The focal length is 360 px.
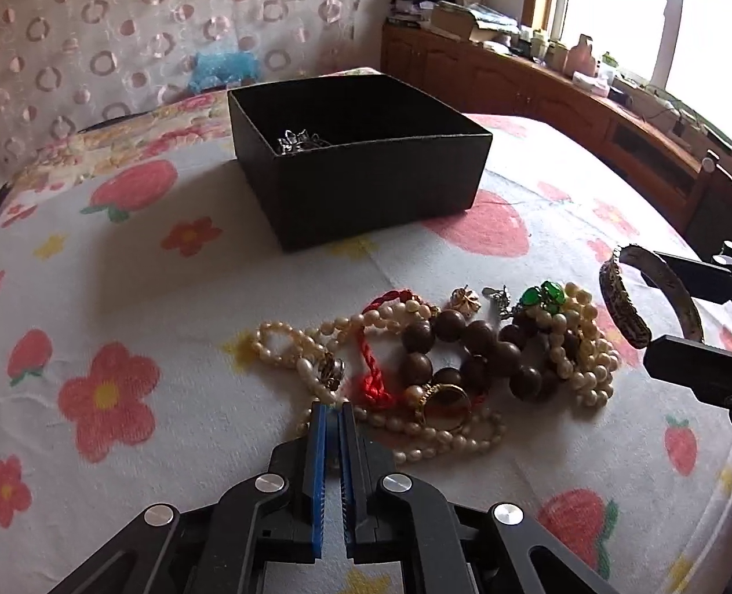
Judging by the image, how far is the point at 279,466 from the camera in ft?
0.278

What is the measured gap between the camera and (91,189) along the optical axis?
221 mm

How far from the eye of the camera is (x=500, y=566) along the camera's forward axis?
0.053 m

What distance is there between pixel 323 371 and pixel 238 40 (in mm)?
2082

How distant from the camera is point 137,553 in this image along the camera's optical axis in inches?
1.75

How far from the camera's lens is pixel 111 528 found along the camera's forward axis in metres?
0.084

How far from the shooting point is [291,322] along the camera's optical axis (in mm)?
154

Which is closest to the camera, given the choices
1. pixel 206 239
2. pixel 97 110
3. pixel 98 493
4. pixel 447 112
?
pixel 98 493

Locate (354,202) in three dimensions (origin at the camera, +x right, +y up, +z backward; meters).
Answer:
(-0.005, 0.047, -0.176)

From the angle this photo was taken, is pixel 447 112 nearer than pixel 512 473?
No

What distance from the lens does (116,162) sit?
796mm

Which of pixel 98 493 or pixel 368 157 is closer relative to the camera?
pixel 98 493

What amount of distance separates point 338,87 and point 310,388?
0.732 feet

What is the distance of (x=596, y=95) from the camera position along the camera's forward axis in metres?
0.987

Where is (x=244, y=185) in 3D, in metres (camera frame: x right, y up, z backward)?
(-0.080, 0.077, -0.223)

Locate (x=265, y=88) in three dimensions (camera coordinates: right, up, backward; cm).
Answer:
(-6.7, 15.0, -21.6)

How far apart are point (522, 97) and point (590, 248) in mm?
1382

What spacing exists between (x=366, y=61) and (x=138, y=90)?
53.10 inches

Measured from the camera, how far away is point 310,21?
1.545 metres

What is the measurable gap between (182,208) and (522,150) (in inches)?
12.27

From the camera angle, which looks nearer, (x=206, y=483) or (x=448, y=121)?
(x=206, y=483)

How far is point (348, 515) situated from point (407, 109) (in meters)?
0.257

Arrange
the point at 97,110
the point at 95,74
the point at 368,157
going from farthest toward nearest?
1. the point at 97,110
2. the point at 95,74
3. the point at 368,157
